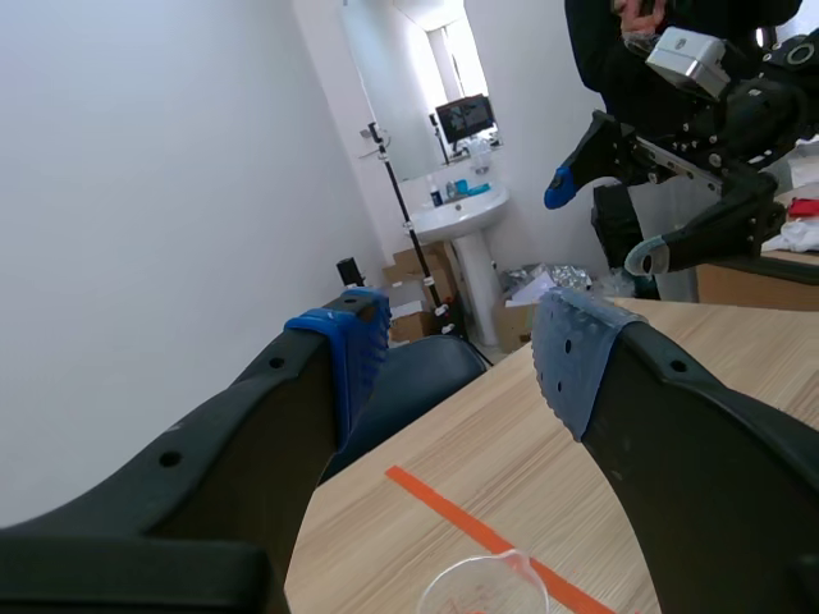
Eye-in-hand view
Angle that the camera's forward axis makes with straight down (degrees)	71°
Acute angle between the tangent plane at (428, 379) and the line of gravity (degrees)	38°
